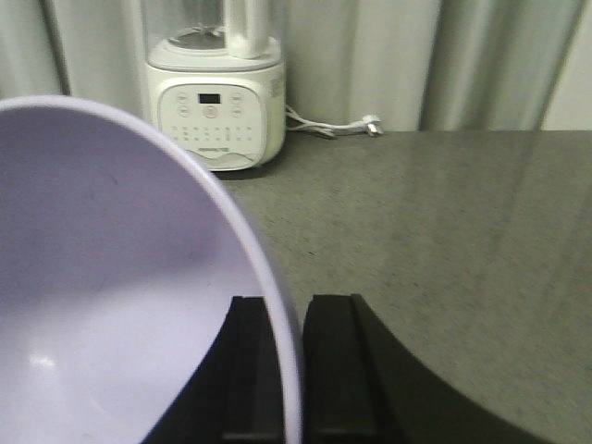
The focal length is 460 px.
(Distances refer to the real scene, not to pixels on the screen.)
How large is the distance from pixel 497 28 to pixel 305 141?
0.371 metres

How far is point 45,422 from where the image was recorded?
0.148 metres

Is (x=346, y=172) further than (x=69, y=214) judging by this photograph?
Yes

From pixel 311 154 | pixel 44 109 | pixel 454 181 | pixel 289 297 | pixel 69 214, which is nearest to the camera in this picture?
pixel 289 297

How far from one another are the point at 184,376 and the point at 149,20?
0.646m

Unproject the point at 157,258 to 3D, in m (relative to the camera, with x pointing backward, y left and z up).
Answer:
(-0.148, 0.044, -0.017)

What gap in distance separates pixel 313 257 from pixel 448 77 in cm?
46.4

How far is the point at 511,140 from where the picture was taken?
0.825 meters

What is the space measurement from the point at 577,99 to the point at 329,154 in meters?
0.459

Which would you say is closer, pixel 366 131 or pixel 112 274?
pixel 112 274

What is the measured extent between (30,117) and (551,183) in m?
0.737

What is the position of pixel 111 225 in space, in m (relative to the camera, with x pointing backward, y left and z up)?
(-0.147, 0.059, -0.006)

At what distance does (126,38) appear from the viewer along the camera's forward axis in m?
0.782

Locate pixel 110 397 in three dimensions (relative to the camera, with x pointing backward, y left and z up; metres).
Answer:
(-0.150, 0.060, -0.062)

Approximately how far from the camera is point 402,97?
82.0 centimetres

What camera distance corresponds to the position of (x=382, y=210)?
636mm

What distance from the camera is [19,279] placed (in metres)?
0.154

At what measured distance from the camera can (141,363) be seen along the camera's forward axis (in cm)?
15.1

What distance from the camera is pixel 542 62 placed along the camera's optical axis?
80.0cm

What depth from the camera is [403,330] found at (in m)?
0.459

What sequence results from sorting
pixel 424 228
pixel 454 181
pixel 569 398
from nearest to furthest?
pixel 569 398 < pixel 424 228 < pixel 454 181

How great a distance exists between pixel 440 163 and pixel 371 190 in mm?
151

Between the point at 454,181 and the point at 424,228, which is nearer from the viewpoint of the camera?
the point at 424,228
